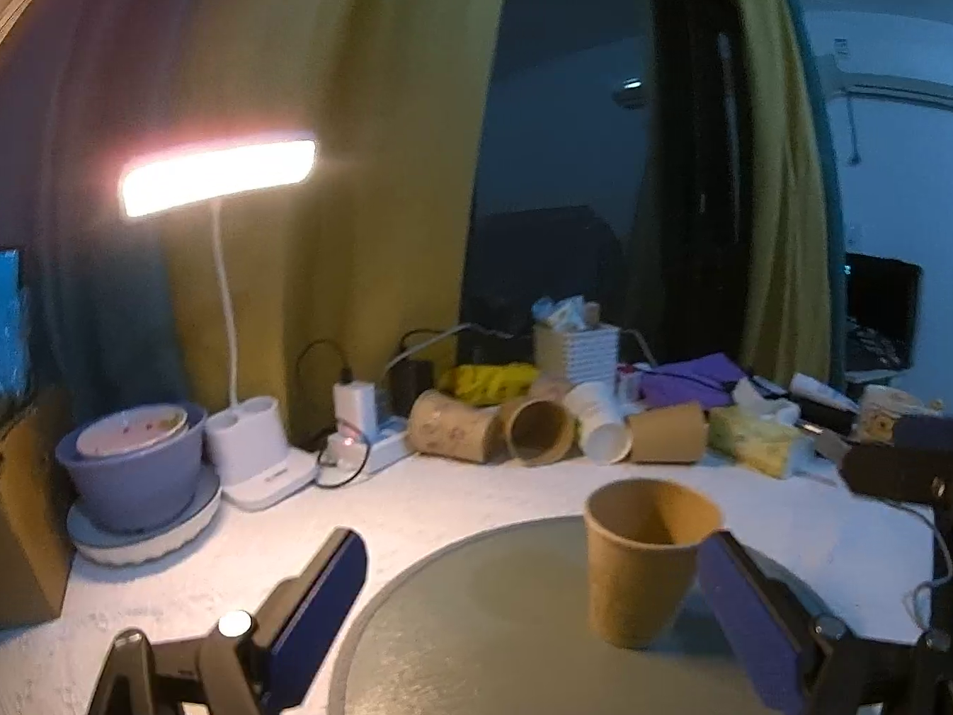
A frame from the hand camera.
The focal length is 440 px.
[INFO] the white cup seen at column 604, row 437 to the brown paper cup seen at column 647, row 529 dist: 20.1 cm
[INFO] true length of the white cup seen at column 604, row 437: 9.7 cm
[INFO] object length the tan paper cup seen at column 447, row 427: 9.6 cm
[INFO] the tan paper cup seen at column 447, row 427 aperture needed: 5.9 cm
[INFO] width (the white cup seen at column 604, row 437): 4.7 cm
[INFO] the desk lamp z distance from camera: 37.6 cm
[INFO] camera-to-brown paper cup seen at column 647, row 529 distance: 25.2 cm
